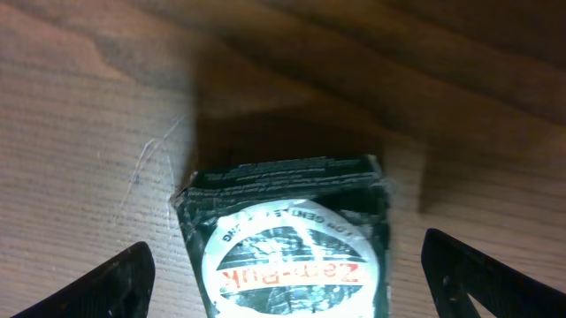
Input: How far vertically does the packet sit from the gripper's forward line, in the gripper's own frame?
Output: up 2.0 cm
